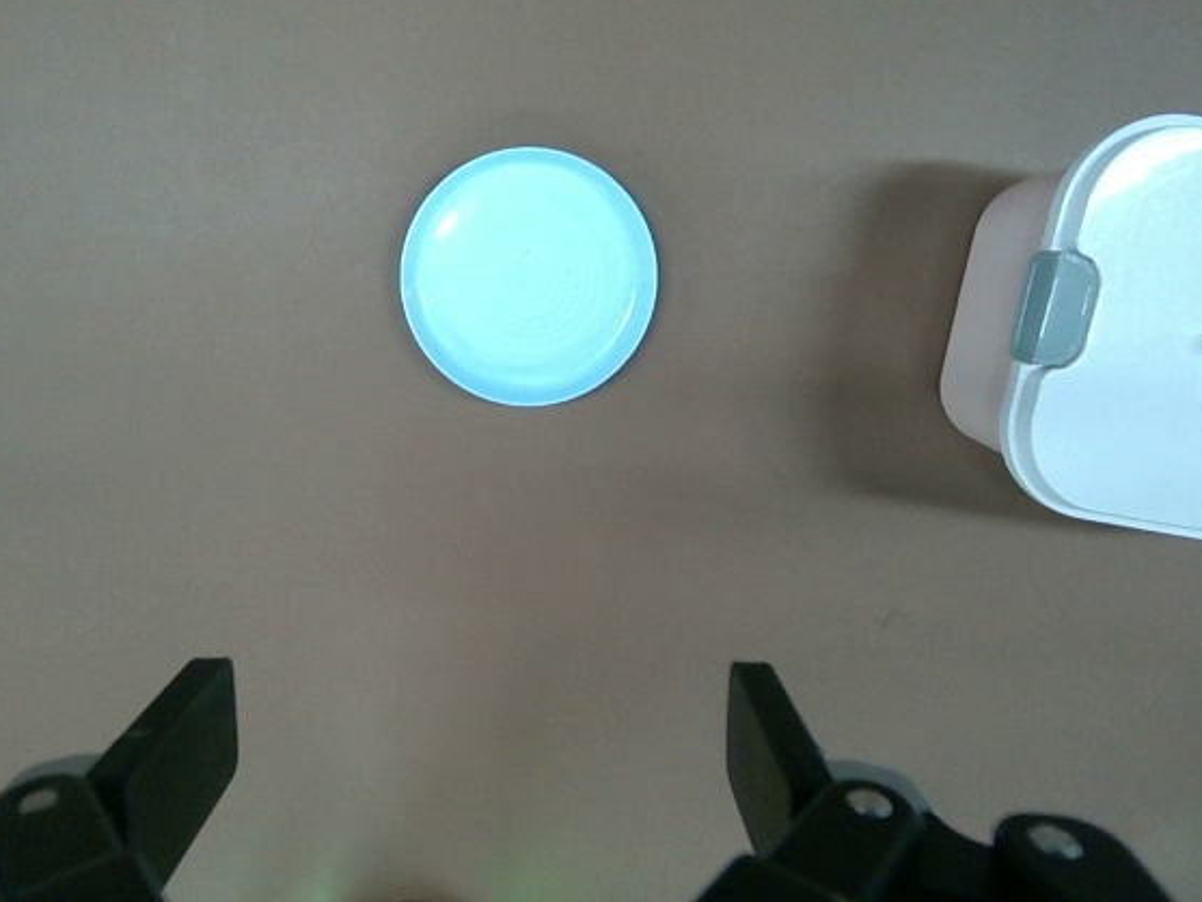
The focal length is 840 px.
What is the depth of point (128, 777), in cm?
11.4
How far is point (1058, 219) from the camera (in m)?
0.474
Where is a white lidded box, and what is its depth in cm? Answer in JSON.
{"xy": [1131, 331], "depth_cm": 47.9}
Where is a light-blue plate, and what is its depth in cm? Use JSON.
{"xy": [527, 279], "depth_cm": 61.5}
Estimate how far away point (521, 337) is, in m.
0.622
